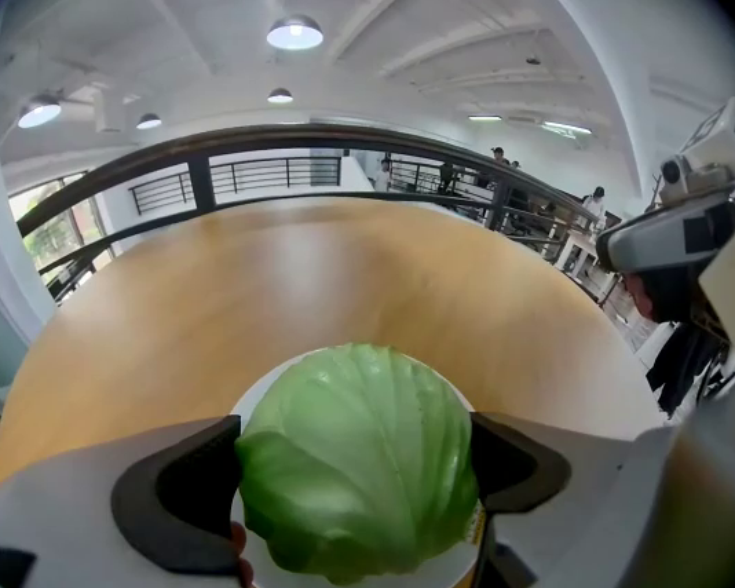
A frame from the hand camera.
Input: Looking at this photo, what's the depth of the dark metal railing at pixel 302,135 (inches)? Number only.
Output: 21.3
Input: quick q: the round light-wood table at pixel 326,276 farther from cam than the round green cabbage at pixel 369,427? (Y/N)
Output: Y
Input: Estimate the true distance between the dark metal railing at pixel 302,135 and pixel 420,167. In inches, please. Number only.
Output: 215.6
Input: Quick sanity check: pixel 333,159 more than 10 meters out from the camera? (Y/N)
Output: N
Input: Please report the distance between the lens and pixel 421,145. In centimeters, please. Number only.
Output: 68.9
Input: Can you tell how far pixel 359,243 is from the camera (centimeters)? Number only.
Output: 34.0
